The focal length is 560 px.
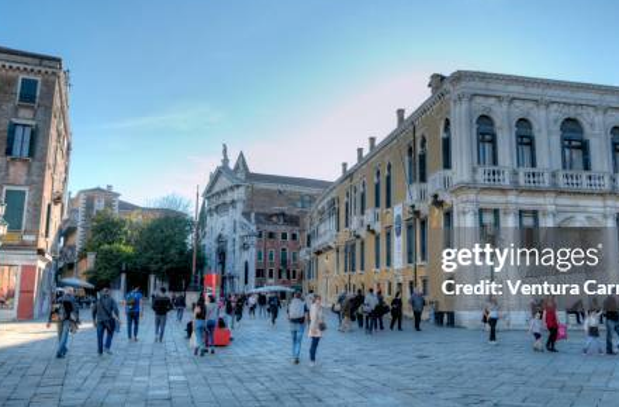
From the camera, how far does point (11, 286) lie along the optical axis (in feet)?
85.1

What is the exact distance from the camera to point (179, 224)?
215ft

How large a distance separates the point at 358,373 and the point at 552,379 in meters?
3.40

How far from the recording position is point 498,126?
24997 mm

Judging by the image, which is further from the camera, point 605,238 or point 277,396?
point 605,238

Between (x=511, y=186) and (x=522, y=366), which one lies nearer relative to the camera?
(x=522, y=366)

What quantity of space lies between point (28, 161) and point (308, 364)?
65.1 feet

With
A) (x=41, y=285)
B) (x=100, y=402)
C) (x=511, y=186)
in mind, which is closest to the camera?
(x=100, y=402)

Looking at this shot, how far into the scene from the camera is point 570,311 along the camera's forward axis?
77.1 feet

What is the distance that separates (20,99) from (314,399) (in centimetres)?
2386

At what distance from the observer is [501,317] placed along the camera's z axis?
2328 centimetres

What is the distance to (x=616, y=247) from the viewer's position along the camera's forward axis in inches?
998

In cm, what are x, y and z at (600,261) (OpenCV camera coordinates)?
(1345, 268, 2544)

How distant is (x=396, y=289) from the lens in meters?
31.4

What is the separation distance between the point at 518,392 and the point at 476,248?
1576 centimetres

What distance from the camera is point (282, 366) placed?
11534 millimetres

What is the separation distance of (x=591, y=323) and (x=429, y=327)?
422 inches

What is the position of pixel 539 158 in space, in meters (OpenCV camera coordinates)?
(10.61, -2.07, 25.31)

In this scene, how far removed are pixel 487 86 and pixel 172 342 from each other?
1740 centimetres

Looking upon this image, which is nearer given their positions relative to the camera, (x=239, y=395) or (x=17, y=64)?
(x=239, y=395)

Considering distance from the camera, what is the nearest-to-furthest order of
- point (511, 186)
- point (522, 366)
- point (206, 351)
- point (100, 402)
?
point (100, 402), point (522, 366), point (206, 351), point (511, 186)

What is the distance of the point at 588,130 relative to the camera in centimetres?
2610

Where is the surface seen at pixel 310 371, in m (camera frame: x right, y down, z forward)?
(0.03, 3.16, 10.88)
